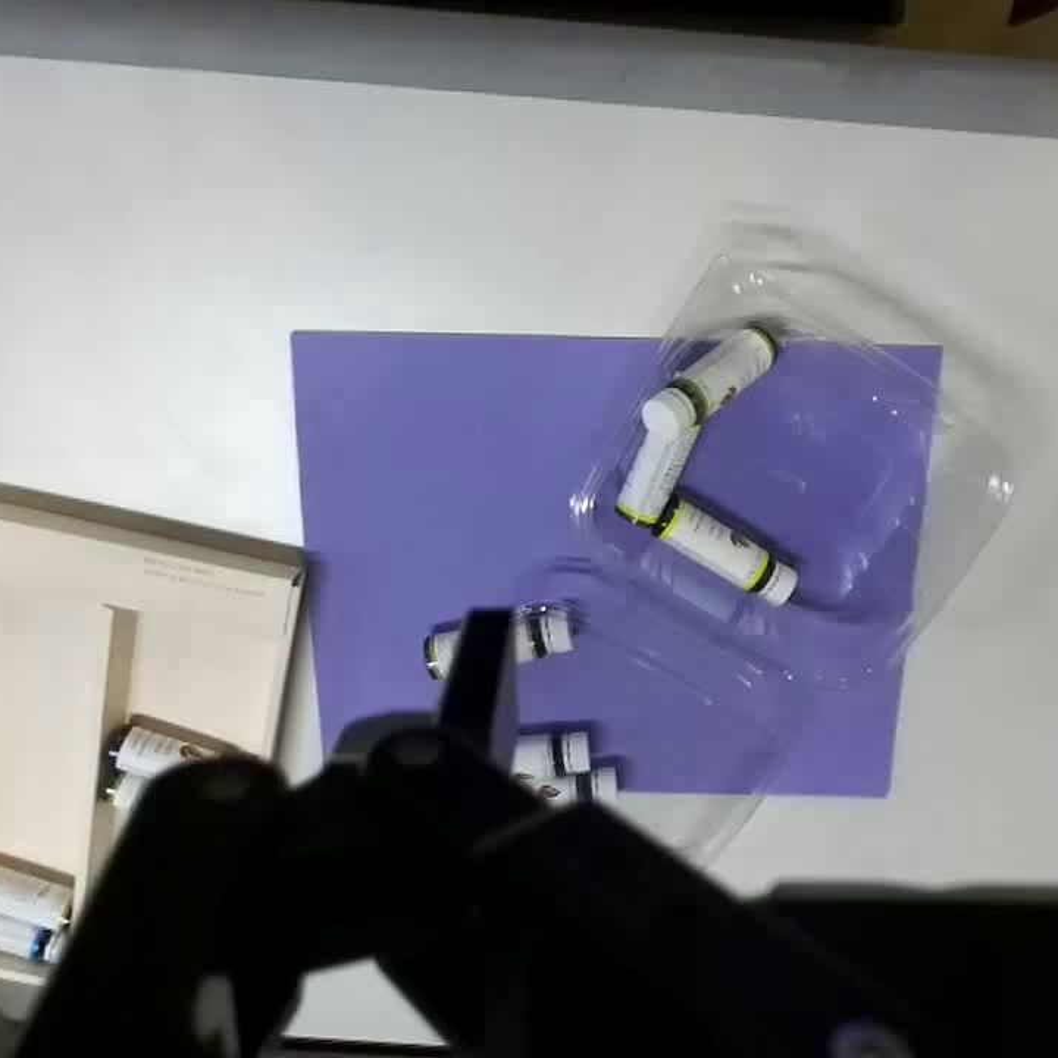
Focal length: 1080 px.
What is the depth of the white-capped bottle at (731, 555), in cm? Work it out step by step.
Actual size ≈ 8.0 cm
Edges: (663, 515), (793, 593)
Size in pixels = √((793 − 663)² + (593 − 515)²) = 152 px
Distance from the camera = focal length × actual size / size in pixels = 1080 × 8.0 / 152 = 56.8 cm
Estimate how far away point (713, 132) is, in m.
0.513
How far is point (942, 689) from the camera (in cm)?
60.6
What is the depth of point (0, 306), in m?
0.535
